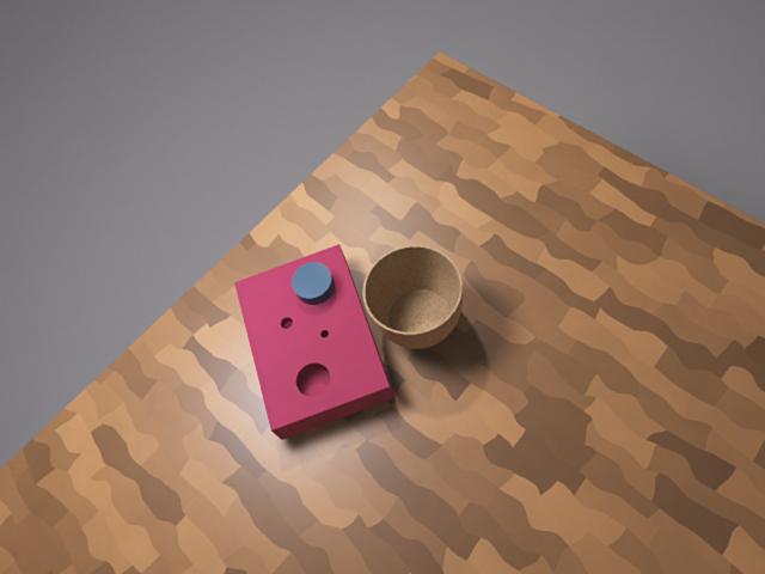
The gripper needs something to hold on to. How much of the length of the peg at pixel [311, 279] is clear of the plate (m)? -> 0.016
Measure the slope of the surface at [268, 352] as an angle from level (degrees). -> 0
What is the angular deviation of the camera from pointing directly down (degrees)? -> 29
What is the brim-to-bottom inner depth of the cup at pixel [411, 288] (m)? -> 0.070
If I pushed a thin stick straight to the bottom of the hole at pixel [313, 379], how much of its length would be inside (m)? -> 0.019
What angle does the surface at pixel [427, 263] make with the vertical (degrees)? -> 7
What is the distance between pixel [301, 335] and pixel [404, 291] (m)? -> 0.125
